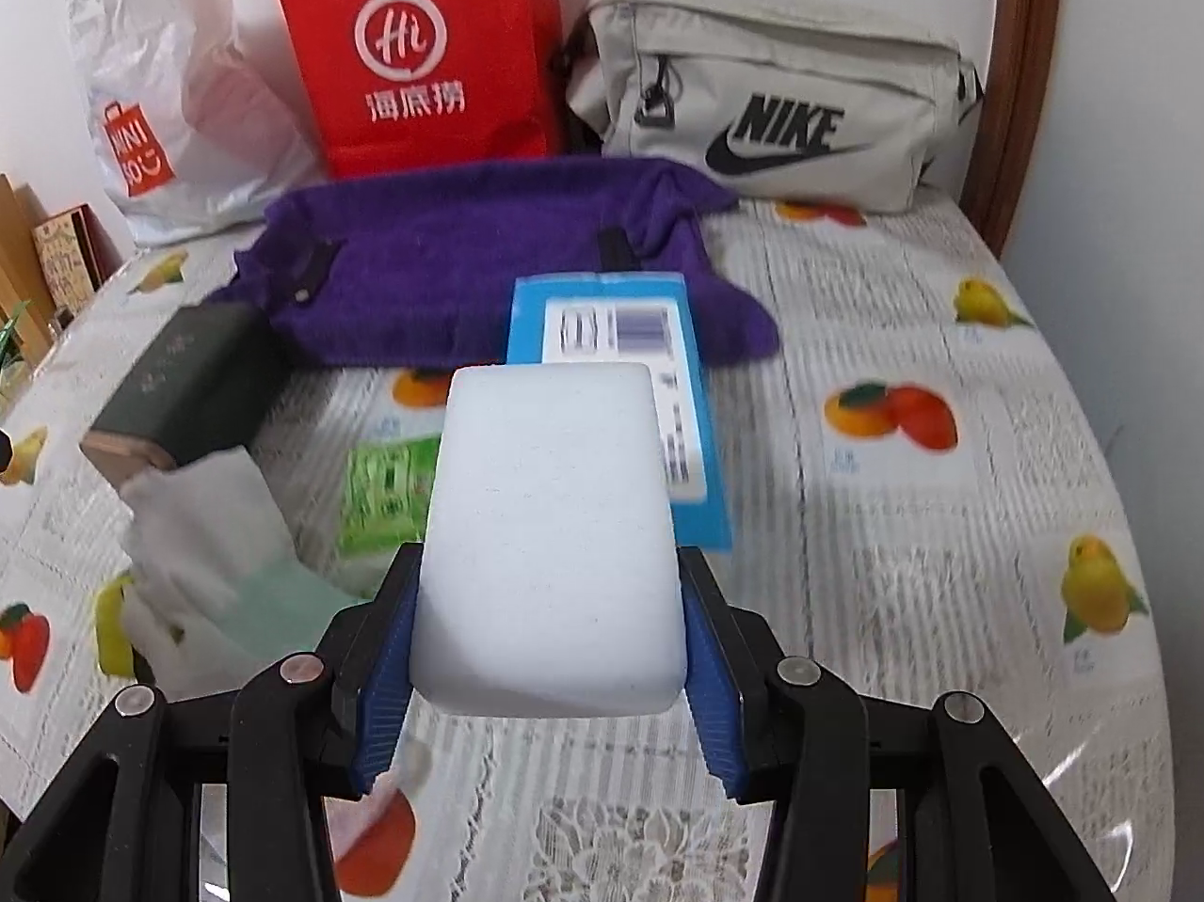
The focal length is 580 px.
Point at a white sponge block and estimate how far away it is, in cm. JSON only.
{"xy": [551, 609], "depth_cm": 10.1}
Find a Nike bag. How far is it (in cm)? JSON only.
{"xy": [792, 100], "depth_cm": 38.7}
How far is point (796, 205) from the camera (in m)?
0.452
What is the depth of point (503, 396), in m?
0.137
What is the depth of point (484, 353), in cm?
33.1
